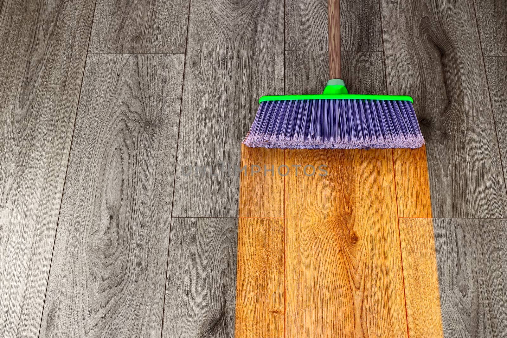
Input: how long the green plastic connector in real life
Give it in meters. Reply in plain English.
Output: The actual length of the green plastic connector is close to 0.281 m.
Input: Work out how long the purple bristle is. Give it in meters. Reply in plain English.
Output: In the real world, the longest dimension of the purple bristle is about 0.303 m.
